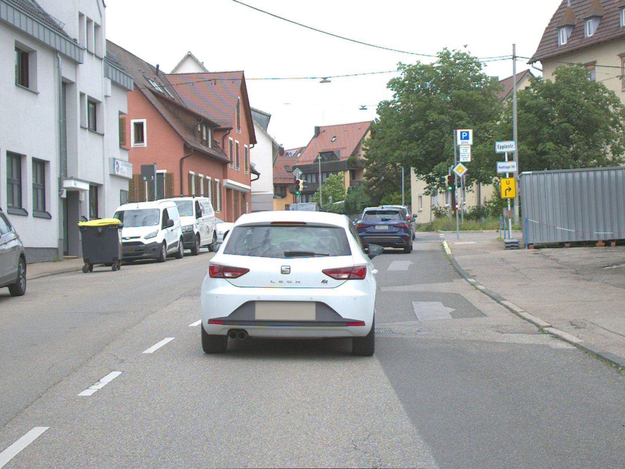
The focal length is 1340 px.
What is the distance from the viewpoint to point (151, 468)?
7747mm

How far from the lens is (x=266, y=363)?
41.5ft

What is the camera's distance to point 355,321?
40.7 ft

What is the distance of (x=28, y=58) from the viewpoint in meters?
38.9

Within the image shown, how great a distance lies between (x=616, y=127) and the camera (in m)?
67.2

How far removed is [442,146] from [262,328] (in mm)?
66315

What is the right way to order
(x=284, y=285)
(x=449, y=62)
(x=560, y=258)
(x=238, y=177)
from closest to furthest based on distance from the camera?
(x=284, y=285) → (x=560, y=258) → (x=238, y=177) → (x=449, y=62)

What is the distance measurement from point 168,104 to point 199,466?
188 feet

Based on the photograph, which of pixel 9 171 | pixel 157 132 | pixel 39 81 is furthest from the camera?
pixel 157 132

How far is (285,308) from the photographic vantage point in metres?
12.3

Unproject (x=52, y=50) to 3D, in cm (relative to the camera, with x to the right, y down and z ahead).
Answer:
(-804, -566, 4143)

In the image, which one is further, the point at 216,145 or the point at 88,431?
the point at 216,145

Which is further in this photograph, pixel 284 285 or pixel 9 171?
pixel 9 171

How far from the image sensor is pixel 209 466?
7.84m

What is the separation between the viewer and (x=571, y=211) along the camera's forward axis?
125 feet

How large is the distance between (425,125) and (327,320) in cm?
6673

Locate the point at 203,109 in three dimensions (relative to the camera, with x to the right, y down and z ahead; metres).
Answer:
(-5.44, -6.19, 66.88)

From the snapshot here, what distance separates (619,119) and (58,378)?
5907 cm

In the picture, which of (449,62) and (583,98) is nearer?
(583,98)

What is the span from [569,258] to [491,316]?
14.9 m

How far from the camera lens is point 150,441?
863 centimetres

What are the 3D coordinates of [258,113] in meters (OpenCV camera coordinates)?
(-3.23, -7.19, 79.77)

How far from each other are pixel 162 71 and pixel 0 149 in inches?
1440
